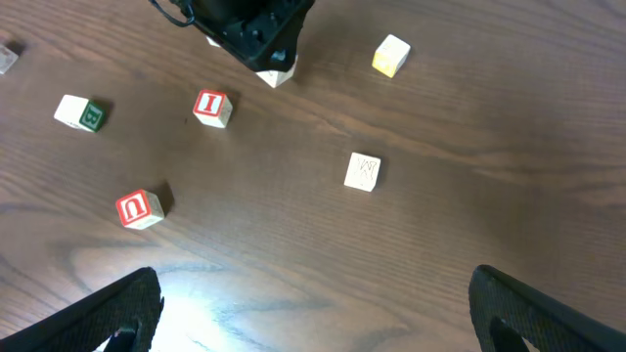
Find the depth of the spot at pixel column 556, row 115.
I'd estimate 0.37 m.
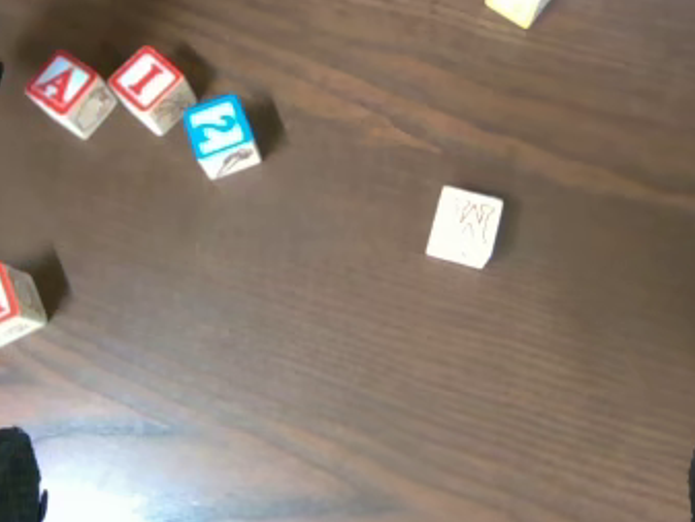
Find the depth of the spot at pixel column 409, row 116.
I'd estimate 0.37 m.
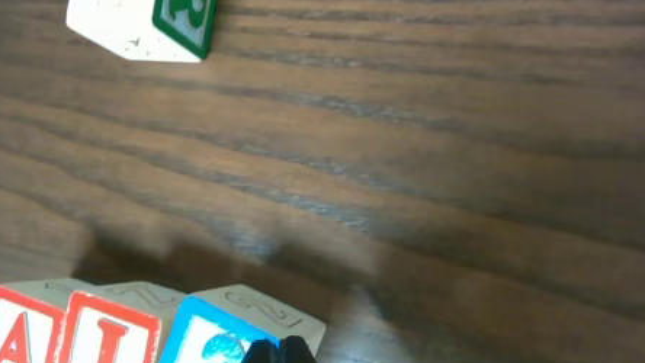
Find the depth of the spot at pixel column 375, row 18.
I'd estimate 0.14 m.
